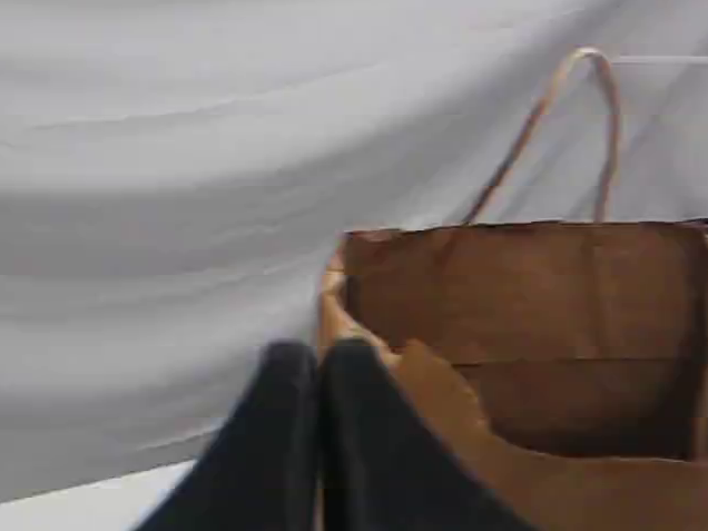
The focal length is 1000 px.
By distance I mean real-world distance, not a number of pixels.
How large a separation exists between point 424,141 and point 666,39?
1.688 feet

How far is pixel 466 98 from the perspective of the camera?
1.602 metres

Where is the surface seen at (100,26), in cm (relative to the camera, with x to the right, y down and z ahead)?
(-33.6, -31.7, 129.7)

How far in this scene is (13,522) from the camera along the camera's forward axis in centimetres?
72.2

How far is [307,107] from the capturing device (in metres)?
1.473

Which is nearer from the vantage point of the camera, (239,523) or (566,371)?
(239,523)

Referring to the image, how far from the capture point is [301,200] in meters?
1.522

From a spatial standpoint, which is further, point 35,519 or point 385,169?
point 385,169

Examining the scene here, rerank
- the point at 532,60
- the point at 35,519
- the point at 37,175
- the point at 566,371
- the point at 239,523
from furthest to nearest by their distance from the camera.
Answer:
the point at 532,60 > the point at 37,175 > the point at 35,519 > the point at 566,371 > the point at 239,523

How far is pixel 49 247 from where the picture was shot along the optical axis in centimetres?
135.7

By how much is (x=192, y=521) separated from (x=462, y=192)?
1602mm

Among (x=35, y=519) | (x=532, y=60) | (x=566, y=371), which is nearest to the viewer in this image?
(x=566, y=371)

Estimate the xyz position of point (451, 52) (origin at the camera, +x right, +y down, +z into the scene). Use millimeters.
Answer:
(153, -333, 1560)

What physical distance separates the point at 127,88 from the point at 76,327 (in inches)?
13.67

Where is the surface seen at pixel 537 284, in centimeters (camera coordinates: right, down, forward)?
(8.5, 0.8, 47.3)

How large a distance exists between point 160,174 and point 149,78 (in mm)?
137

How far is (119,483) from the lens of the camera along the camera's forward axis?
0.773 m

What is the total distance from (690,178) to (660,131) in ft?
0.419

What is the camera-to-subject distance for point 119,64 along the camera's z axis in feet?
4.339

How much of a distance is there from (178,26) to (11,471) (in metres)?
0.669

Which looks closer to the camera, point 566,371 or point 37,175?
point 566,371

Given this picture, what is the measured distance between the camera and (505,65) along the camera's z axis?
1620 millimetres

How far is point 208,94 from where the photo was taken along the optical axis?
139.6 centimetres
